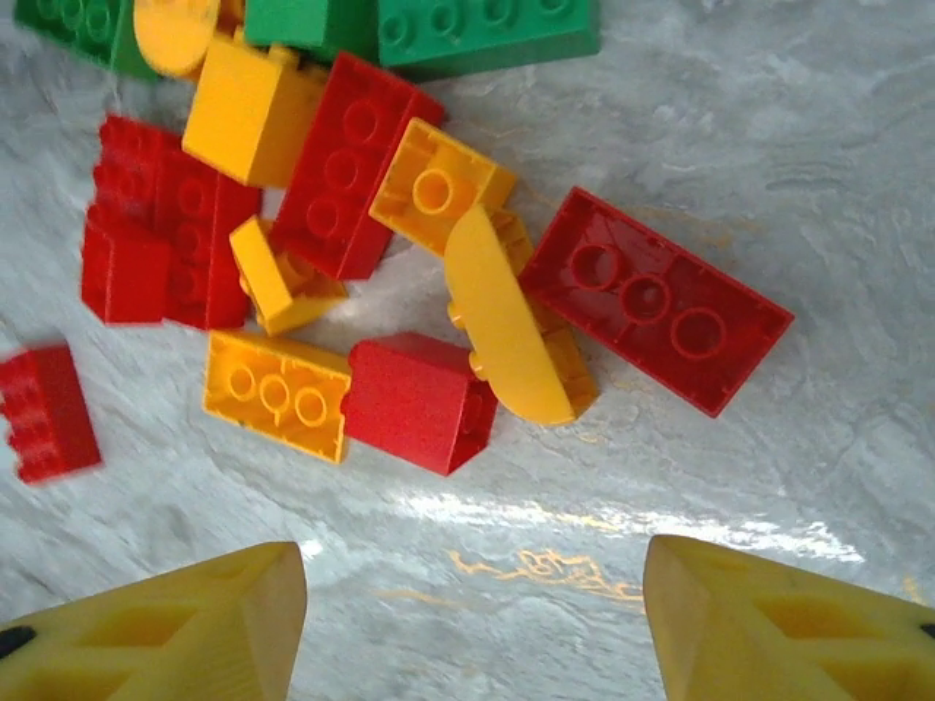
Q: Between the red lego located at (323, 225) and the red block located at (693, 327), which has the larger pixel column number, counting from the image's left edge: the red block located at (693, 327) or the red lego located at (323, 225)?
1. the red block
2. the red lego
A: 1. the red block
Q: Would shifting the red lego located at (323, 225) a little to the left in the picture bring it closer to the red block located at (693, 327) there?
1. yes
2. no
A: 2. no
